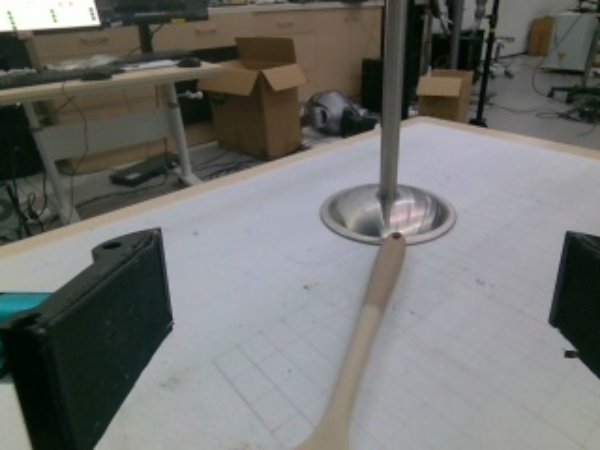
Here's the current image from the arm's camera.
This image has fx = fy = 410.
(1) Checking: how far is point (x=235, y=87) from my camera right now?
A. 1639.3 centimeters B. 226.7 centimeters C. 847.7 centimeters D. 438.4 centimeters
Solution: B
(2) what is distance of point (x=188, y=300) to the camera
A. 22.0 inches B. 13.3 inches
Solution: B
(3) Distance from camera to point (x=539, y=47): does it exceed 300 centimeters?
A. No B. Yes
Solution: B
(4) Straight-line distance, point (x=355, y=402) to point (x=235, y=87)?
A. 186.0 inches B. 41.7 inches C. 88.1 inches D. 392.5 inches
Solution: C
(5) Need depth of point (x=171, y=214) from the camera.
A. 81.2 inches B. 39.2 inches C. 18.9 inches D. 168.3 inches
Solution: C
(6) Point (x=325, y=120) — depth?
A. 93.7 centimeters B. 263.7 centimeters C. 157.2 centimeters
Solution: B
